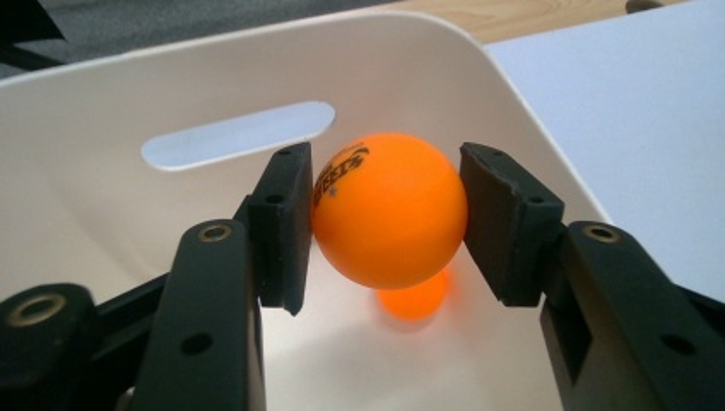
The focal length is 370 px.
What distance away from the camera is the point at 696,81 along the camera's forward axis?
332mm

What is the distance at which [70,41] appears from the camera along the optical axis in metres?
1.22

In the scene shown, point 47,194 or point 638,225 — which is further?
point 638,225

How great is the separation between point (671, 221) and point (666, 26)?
0.733 feet

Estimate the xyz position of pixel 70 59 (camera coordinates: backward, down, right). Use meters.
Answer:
(-1.193, -0.476, -0.945)

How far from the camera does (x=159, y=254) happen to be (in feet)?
0.66

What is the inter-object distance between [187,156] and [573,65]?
34.0 cm

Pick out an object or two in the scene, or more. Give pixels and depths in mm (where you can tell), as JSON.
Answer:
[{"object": "orange ping-pong ball", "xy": [389, 209]}, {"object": "white plastic bin", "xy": [103, 213], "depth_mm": 167}]

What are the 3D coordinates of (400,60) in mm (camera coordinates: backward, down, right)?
(-146, -57, 15)

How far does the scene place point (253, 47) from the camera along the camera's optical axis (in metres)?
0.13

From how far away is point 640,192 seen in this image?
10.93 inches

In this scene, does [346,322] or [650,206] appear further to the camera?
[650,206]

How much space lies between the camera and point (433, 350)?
217 millimetres

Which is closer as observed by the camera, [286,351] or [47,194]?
[47,194]

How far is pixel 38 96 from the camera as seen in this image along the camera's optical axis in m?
0.12

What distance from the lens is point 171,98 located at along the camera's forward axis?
0.445ft

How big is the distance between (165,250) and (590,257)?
20.1 centimetres

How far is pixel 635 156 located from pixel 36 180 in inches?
14.76
